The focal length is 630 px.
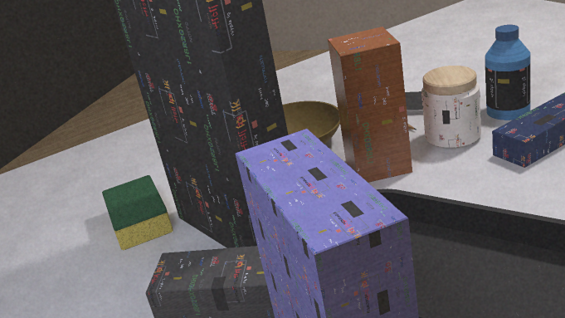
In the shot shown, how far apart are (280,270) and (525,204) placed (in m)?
0.377

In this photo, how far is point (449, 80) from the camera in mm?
840

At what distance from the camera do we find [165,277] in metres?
0.621

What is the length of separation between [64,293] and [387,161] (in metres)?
0.432

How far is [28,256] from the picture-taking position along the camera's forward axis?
2.700 feet

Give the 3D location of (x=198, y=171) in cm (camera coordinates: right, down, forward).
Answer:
(-9.7, 1.4, 72.7)

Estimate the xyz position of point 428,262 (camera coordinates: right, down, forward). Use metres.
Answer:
(0.153, 0.109, 0.675)

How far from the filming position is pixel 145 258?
774 mm

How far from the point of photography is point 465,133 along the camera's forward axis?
0.856m

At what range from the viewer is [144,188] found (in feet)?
2.801

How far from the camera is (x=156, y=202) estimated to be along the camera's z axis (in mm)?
815

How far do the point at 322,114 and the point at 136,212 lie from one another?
0.339 m

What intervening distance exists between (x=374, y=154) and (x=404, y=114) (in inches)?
2.54

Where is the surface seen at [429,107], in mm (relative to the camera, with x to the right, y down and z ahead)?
(196, -69, 857)

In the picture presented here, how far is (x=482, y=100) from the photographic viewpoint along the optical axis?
0.983 m

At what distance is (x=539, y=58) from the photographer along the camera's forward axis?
1081 millimetres

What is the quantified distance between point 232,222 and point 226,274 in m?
0.115

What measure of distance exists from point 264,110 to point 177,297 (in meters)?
0.200
